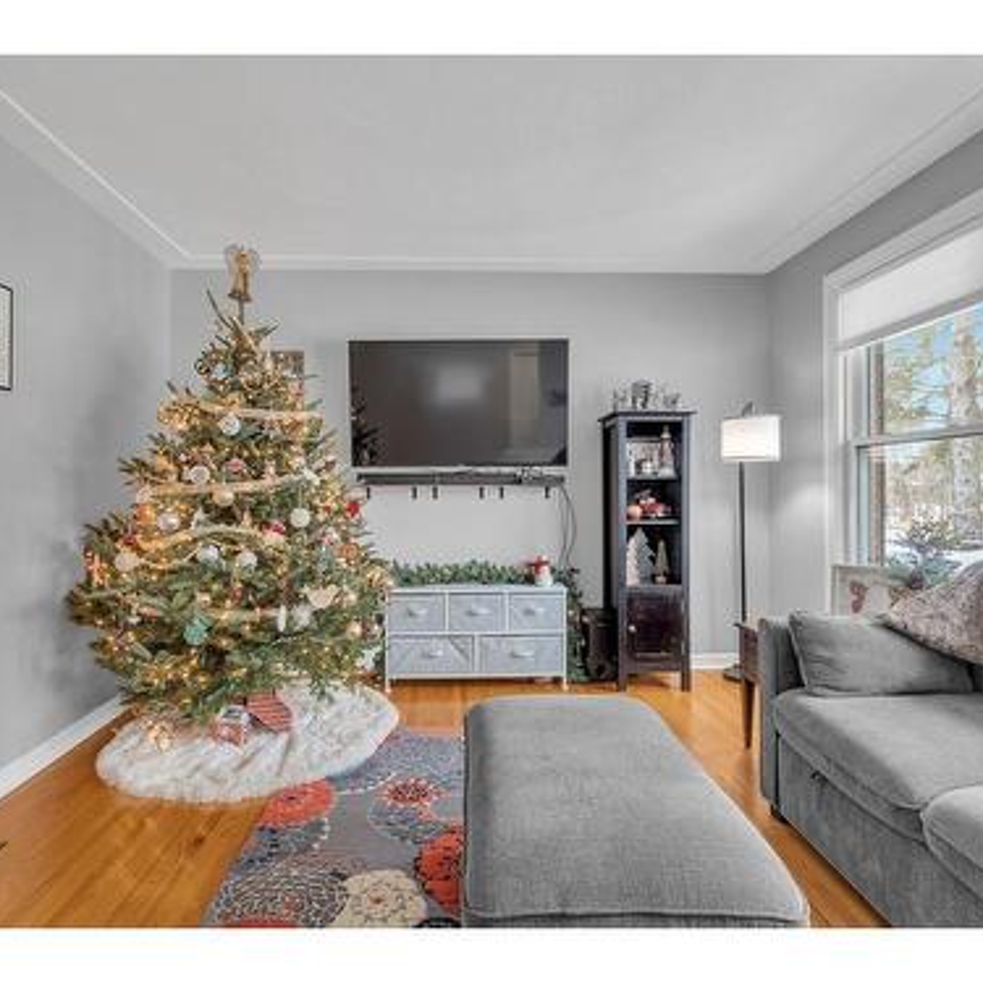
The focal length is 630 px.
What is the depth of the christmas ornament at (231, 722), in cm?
265.4
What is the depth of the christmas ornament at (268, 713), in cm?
277.1
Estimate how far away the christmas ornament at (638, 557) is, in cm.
384.6
